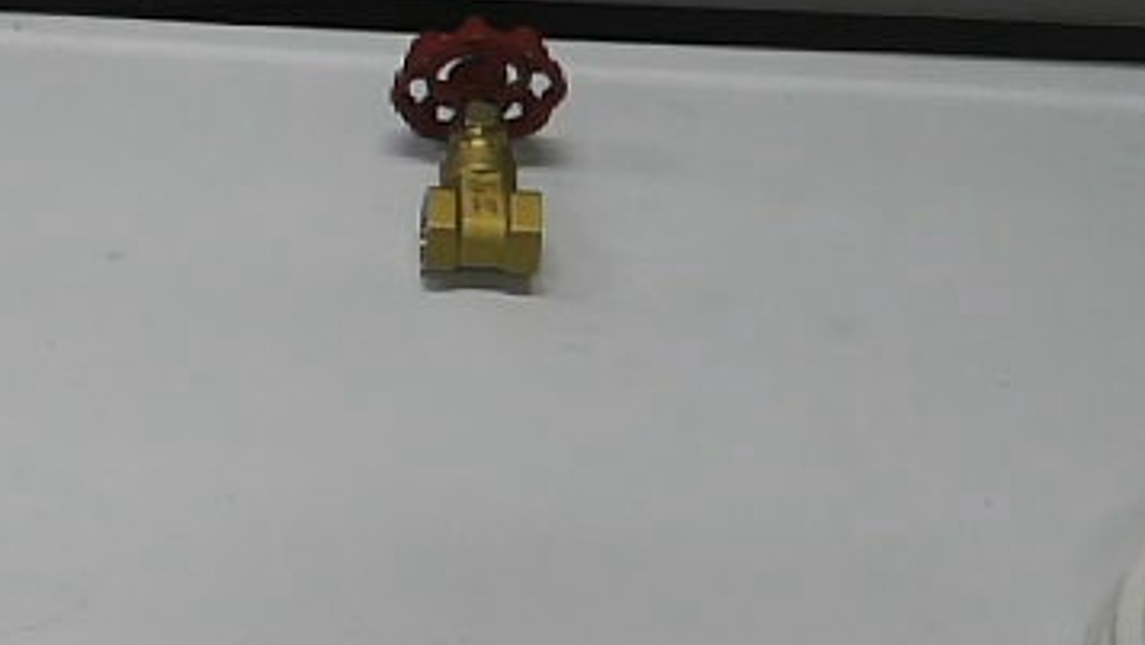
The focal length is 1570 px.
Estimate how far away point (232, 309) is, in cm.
45.1
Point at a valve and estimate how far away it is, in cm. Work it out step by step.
Location: (476, 85)
Edges: (473, 266), (481, 19)
Apparent size = sqrt((481 - 473)**2 + (266 - 19)**2) = 247 px
True size ~ 7.3 cm
Depth = focal length * true size / apparent size = 1570 * 7.3 / 247 = 46.4 cm
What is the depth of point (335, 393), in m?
0.433
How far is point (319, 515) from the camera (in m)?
0.406
